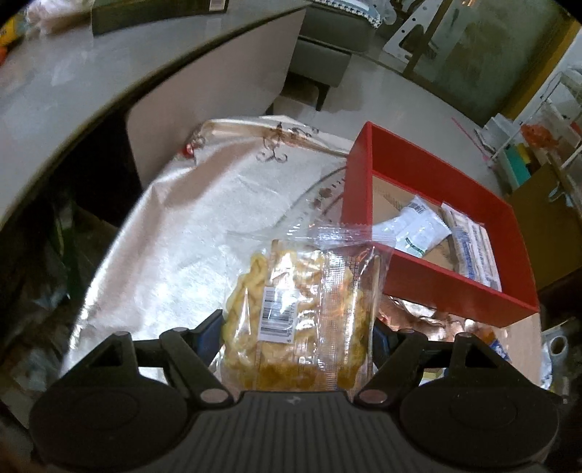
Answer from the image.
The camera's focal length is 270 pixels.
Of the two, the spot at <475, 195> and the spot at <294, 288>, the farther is the spot at <475, 195>.
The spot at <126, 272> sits 196 mm from the camera.
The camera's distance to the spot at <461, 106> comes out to 1384 mm.
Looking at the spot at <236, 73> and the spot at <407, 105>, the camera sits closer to the spot at <236, 73>.
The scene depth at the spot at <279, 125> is 312 mm.
